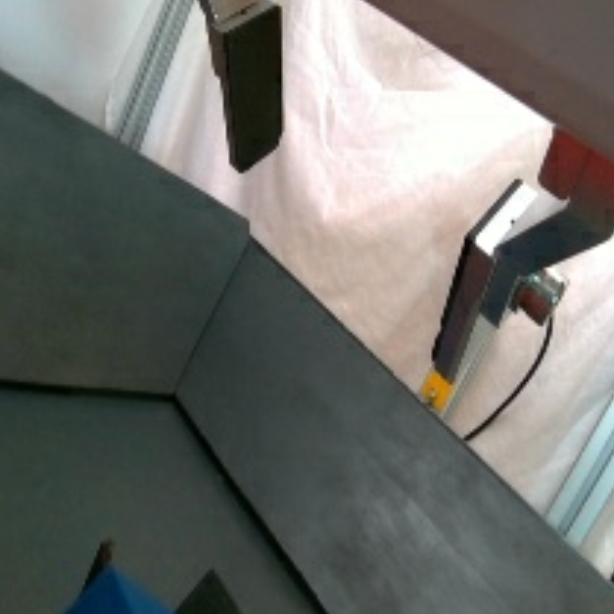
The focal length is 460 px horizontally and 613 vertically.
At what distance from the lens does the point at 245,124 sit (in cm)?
15.3

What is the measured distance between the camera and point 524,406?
0.547 meters

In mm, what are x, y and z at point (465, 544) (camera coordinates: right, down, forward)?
(149, 168, 423)

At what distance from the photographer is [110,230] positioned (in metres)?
0.478

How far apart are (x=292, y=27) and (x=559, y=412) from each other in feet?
2.029

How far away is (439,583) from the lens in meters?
0.404

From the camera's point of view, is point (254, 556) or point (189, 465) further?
point (189, 465)

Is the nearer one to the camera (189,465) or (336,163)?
(189,465)

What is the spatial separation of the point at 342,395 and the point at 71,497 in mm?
282

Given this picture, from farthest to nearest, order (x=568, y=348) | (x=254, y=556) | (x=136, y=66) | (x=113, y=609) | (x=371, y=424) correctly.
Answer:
(x=136, y=66), (x=568, y=348), (x=371, y=424), (x=254, y=556), (x=113, y=609)

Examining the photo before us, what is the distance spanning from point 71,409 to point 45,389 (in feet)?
0.089

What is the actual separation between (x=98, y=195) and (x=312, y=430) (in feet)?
0.943

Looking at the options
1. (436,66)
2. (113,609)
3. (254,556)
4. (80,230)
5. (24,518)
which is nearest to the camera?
(113,609)

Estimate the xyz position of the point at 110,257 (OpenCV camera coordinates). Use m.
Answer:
(-0.201, -0.038, 0.474)

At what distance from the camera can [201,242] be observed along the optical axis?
1.932 ft

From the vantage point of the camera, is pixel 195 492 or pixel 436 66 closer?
pixel 195 492

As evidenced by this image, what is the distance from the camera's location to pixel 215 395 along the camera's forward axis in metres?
0.521

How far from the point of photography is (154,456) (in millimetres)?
434

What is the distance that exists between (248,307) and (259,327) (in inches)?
1.25

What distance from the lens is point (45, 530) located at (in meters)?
0.303

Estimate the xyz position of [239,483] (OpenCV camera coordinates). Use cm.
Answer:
(-6.8, 13.4, 46.2)

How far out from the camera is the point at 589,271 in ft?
1.745

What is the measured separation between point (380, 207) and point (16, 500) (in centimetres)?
50.4
